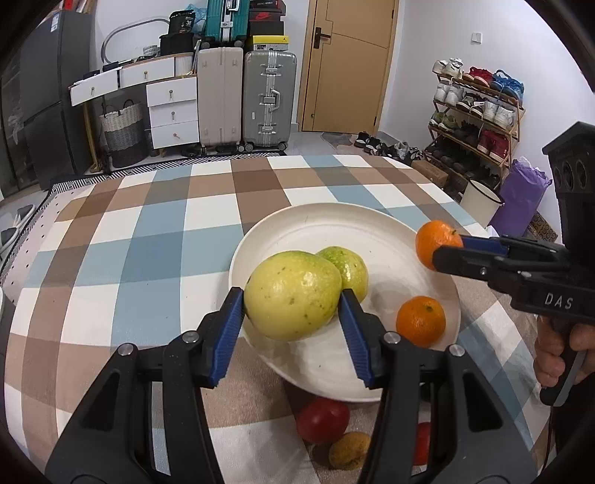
Question: Would a finger opening of 70 millimetres be too small for the green fruit at (292, 293)? Yes or no?
Answer: no

Question: Relative to the green fruit at (292, 293), how far left/right, up/down and forward/back is the cream plate at (317, 363), using the camera's directions? A rough figure will do.
Answer: right: 20 millimetres, down: 74 millimetres, forward: 54 millimetres

